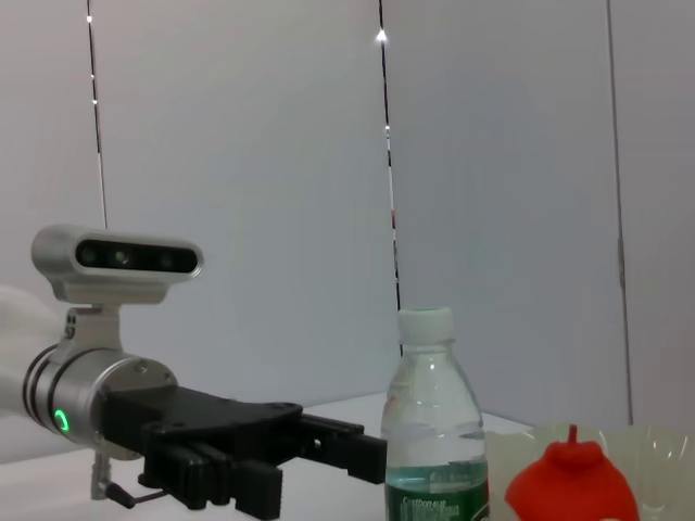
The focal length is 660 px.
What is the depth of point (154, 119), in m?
0.84
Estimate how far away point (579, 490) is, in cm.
42.7
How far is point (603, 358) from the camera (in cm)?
66.4
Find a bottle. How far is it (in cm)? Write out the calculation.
Location: (434, 433)
Endpoints: (382, 418), (480, 413)
Size in the image = √((480 − 382)² + (418 − 413)²) = 98 px
Physical size ≈ 5.6 cm
Depth = focal length × physical size ÷ size in the image = 660 × 5.6 ÷ 98 = 37.7 cm
